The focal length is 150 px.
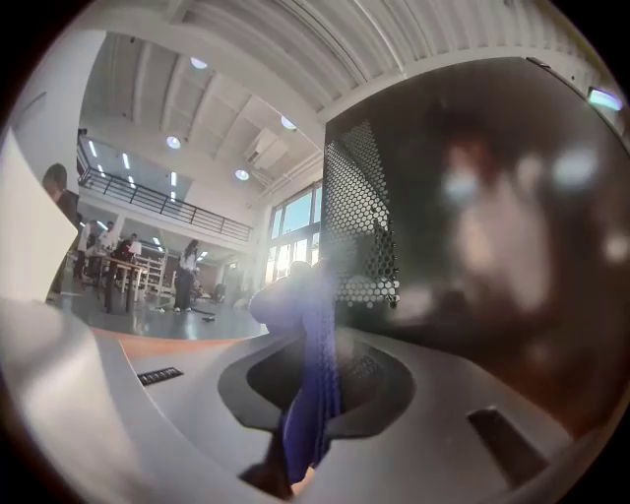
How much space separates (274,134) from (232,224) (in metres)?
4.135

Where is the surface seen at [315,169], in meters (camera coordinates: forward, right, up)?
(4.632, -0.132, 2.858)

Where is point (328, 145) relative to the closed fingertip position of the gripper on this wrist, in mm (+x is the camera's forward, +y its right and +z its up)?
(65, 19, 198)

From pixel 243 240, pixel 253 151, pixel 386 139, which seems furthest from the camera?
pixel 243 240

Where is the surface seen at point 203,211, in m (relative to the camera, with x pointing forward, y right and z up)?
(5.020, -4.713, 1.752)

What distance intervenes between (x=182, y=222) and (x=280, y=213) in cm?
396.8

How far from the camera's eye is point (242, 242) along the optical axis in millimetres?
6404

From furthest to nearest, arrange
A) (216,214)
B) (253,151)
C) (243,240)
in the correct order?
(243,240), (216,214), (253,151)

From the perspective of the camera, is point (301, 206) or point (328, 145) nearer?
point (328, 145)

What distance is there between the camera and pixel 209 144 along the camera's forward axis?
440.4 centimetres

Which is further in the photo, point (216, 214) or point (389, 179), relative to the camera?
point (216, 214)

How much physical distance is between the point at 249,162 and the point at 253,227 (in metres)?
3.150

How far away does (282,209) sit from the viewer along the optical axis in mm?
6266

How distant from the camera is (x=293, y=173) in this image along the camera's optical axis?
4924 mm

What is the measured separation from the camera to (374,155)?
127 mm

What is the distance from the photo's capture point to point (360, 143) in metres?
0.137

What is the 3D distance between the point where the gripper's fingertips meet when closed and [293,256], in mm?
4856

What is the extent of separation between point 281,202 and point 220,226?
9.452 feet

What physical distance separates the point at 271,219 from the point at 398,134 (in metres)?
7.069

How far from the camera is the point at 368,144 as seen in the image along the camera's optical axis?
130 mm

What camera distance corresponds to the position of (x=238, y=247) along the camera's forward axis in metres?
6.201

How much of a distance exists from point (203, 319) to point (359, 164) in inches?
145.72

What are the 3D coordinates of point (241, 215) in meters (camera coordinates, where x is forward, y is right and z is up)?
(6.366, -3.627, 1.830)

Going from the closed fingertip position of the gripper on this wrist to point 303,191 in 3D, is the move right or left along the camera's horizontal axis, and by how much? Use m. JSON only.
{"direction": "left", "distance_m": 0.603}

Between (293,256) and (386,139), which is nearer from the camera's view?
(386,139)

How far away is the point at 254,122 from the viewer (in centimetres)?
355.0
